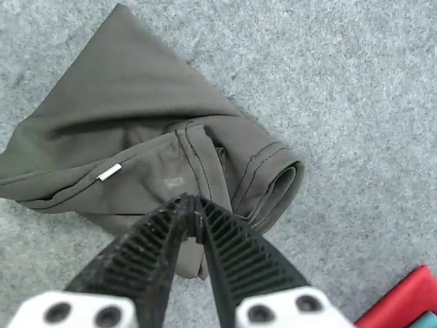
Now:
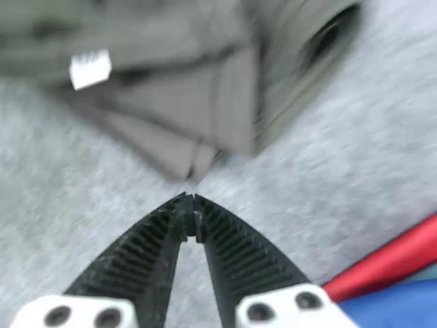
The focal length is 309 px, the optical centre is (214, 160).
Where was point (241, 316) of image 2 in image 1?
on the gripper
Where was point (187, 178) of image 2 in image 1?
[198, 274]
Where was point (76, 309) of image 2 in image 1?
on the gripper
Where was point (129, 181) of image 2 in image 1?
hidden
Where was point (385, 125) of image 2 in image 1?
[344, 217]
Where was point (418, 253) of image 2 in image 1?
[391, 318]
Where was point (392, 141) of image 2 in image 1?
[352, 229]
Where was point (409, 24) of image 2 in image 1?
[347, 146]
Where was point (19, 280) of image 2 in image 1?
out of view
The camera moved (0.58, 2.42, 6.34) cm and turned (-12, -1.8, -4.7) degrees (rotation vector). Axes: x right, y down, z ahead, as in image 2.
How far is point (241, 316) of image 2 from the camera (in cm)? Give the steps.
In image 1: it moves with the camera, so can't triangulate
Depth by eye ≈ 7.3 cm
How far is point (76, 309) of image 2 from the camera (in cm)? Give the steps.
In image 1: it moves with the camera, so can't triangulate
Depth by eye ≈ 7.2 cm
